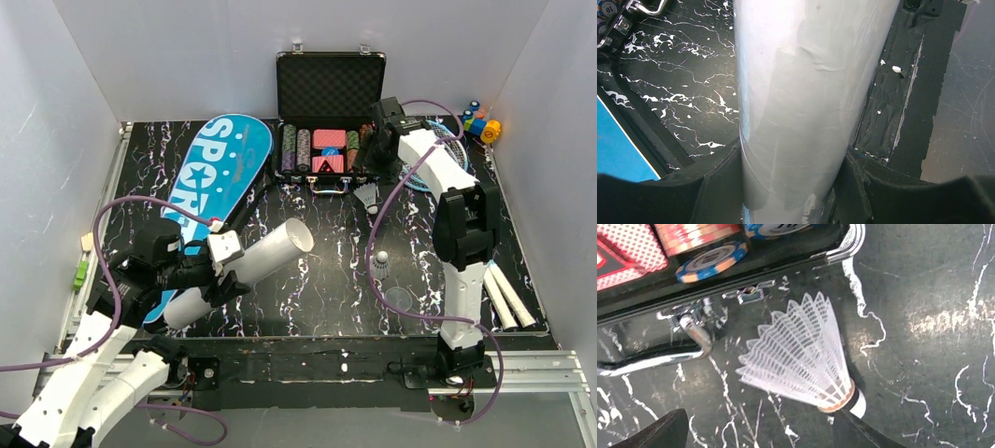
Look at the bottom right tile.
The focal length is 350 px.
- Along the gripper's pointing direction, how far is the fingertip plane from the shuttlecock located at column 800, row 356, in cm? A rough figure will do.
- 7 centimeters
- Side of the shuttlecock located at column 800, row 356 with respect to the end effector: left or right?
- right
